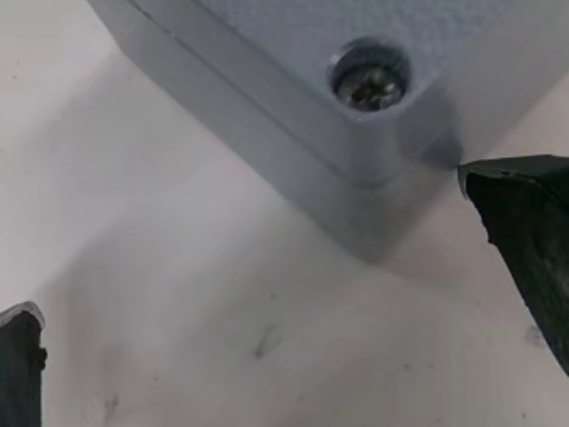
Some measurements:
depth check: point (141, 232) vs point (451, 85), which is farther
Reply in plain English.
Of point (141, 232) and point (451, 85), the camera is farther from point (141, 232).
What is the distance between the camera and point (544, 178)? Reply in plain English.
From the lens, point (544, 178) is about 8.4 centimetres away.
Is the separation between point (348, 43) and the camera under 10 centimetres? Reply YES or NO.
YES
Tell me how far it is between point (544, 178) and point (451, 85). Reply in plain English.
The real-world distance between point (544, 178) and point (451, 85) is approximately 1.9 centimetres.
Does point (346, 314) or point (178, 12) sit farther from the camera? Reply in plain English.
Comparing point (346, 314) with point (178, 12), the object at greater depth is point (346, 314).
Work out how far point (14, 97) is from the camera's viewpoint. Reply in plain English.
The range from the camera to point (14, 97) is 12.5 centimetres.
